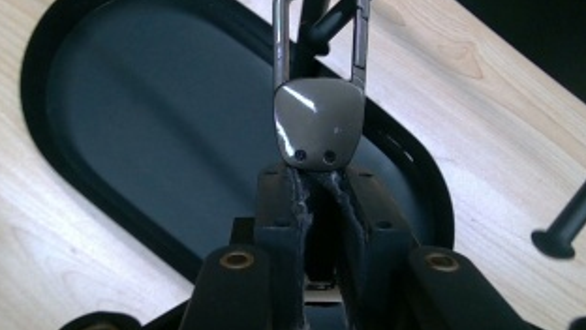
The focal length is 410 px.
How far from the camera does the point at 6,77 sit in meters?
0.28

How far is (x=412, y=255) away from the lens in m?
0.07

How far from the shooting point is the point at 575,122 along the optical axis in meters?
0.30

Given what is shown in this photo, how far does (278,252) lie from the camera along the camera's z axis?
7.8 cm

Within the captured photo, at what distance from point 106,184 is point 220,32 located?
0.13 metres

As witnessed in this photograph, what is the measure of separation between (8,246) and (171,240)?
108 mm

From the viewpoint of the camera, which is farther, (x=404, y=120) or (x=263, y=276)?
(x=404, y=120)

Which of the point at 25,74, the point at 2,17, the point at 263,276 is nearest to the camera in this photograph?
the point at 263,276

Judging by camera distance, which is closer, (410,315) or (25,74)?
(410,315)

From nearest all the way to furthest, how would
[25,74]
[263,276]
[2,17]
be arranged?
[263,276]
[25,74]
[2,17]

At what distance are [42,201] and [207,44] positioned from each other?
0.504 feet

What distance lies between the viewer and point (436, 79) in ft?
0.97

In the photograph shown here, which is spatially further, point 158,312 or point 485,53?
point 485,53

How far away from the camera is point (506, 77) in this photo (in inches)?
11.76

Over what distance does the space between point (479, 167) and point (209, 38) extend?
0.682 ft

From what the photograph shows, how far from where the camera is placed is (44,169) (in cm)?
26.8

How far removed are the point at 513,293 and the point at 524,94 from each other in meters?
0.14

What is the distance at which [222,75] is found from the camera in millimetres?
281

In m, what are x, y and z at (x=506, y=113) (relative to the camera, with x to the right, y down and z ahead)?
(0.151, -0.036, 0.295)

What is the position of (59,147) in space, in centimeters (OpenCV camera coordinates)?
(-15.7, -1.2, 26.9)

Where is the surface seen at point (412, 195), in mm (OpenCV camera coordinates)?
(81, 21, 279)

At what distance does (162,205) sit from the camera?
0.27 meters

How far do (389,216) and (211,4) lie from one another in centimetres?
24.6
